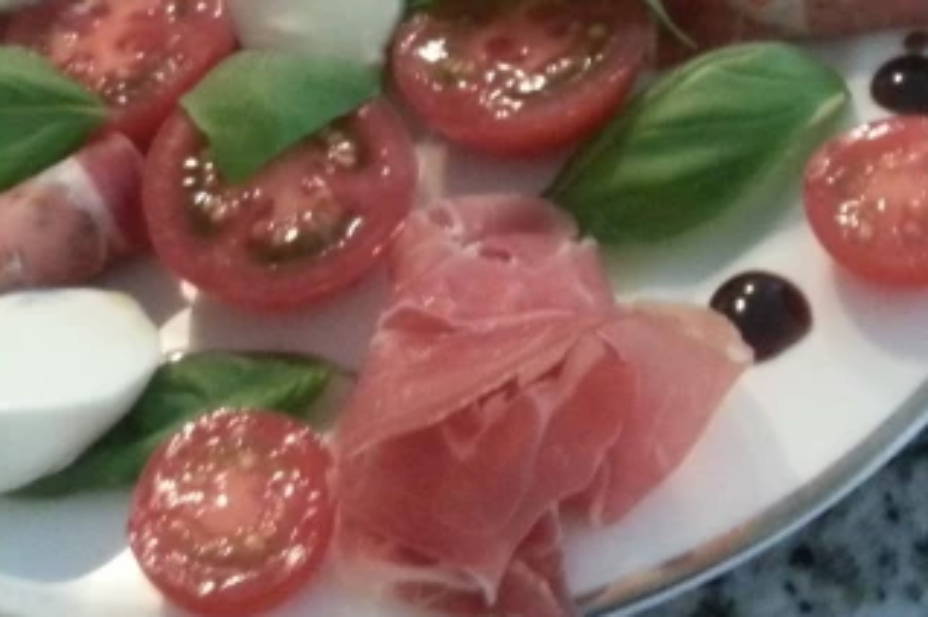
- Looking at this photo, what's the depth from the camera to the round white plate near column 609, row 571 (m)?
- 0.429 m.
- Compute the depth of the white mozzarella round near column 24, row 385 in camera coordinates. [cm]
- 44.6 cm.
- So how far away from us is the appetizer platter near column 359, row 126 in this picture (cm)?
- 48.5 cm.
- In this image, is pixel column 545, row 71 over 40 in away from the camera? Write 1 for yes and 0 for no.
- 0
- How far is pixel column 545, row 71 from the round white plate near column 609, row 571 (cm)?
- 9.9 cm.
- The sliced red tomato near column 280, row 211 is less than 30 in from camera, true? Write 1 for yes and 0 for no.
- 1
